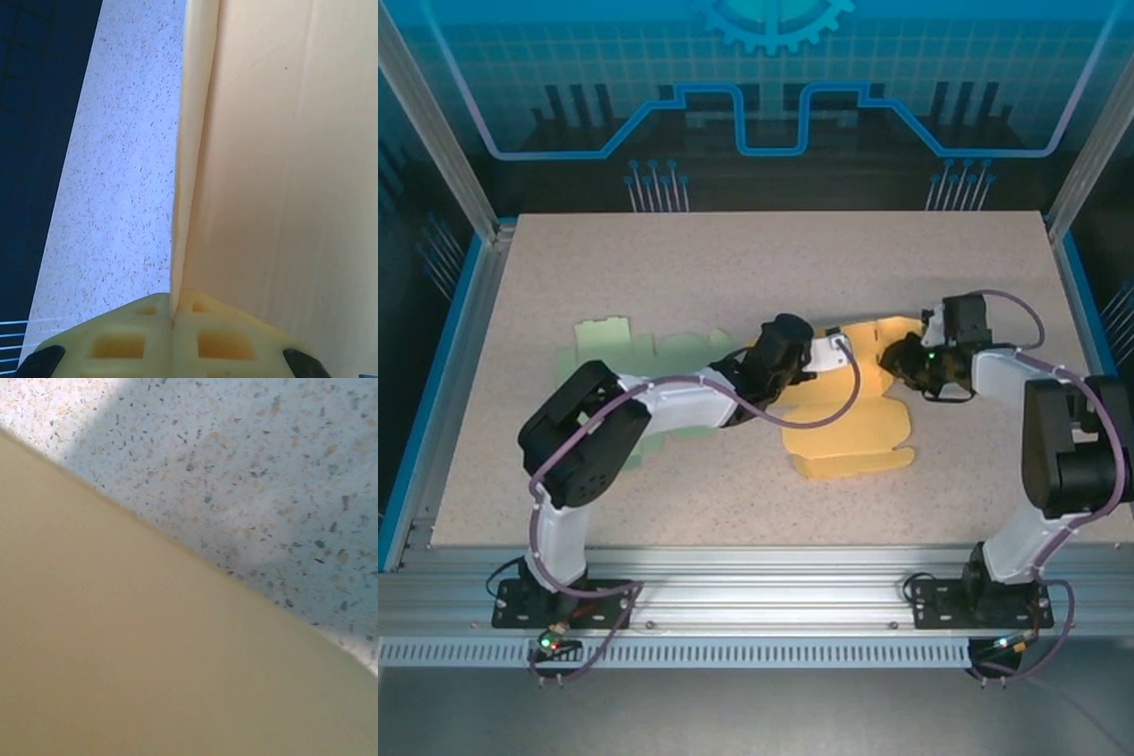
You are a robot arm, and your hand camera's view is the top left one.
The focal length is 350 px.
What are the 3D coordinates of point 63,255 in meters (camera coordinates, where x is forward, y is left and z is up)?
(0.400, 0.148, -0.077)

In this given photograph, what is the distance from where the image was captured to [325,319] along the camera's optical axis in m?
0.137

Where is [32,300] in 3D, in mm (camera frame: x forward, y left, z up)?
(457, 210, -150)

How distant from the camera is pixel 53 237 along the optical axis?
434mm

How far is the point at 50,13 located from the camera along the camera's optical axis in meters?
0.390

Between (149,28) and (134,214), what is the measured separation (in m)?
0.174

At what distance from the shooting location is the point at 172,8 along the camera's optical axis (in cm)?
29.8

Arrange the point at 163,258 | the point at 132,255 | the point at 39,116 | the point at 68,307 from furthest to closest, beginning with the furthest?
the point at 39,116
the point at 68,307
the point at 132,255
the point at 163,258

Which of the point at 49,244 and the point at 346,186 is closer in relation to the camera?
the point at 346,186

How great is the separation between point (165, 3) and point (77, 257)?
268 mm

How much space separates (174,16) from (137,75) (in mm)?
64

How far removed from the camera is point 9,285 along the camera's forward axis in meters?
0.435

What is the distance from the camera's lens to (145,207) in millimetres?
284

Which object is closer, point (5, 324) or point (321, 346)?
point (321, 346)

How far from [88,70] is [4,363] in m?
0.403

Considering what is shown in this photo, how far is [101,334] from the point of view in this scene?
0.069 meters

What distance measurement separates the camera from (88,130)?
0.398 m

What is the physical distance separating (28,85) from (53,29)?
73 millimetres

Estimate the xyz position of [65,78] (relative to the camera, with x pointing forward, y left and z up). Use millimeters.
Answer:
(417, 152, 136)

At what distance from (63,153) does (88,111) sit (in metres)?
0.070

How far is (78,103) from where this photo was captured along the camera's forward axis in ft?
1.416

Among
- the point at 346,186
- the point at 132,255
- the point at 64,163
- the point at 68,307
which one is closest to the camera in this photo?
the point at 346,186

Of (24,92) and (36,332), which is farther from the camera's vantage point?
(36,332)
